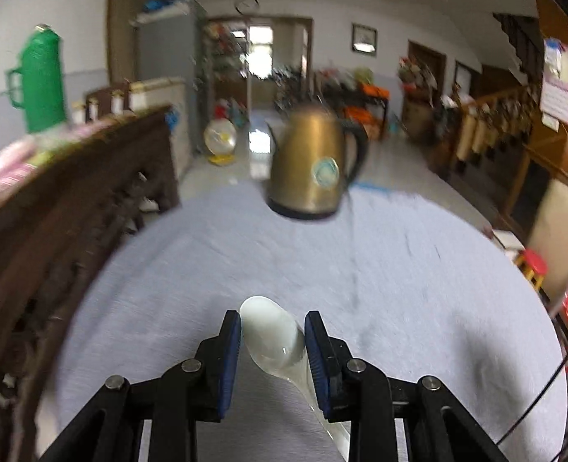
**Question:** Looking at this photo, is the surface at column 142, row 111 or the surface at column 319, row 267 farther from where the picture was taken?
**Answer:** The surface at column 142, row 111.

**Question:** Going by depth from the camera, is the surface at column 207, row 55 the nearer one relative to the surface at column 144, row 99?
**Answer:** No.

**Question:** The surface at column 366, row 147 — depth? In millimetres, please.
**Answer:** 503mm.

**Question:** checking depth order, the surface at column 281, row 429 or the surface at column 337, row 258 nearer the camera?
**Answer:** The surface at column 281, row 429.

